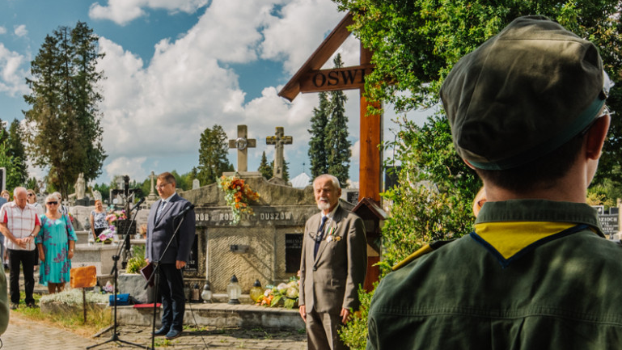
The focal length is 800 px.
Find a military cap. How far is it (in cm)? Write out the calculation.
Position in the image: (522, 94)
Endpoints: (453, 139), (595, 47)
Apparent span = √((595 − 453)² + (139 − 47)²) = 169 px
Physical span ≈ 22.3 cm
Distance from the camera = focal length × physical span ÷ apparent span = 800 × 22.3 ÷ 169 = 105.6 cm
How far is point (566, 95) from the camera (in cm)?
103.7
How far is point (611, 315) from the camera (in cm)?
97.9
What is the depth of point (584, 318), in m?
0.993
